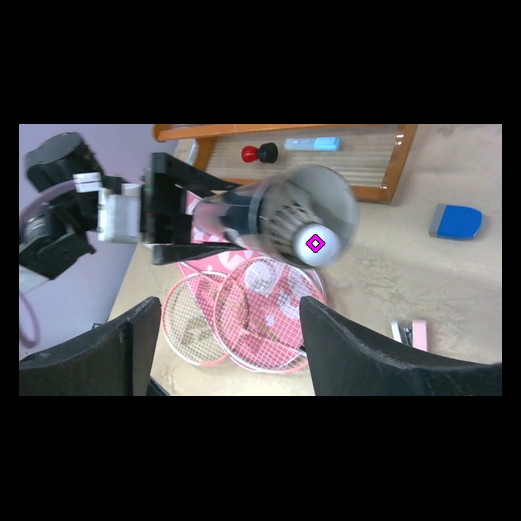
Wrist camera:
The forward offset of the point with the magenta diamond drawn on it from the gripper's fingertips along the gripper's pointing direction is 4.2 cm.
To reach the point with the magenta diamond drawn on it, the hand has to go right.
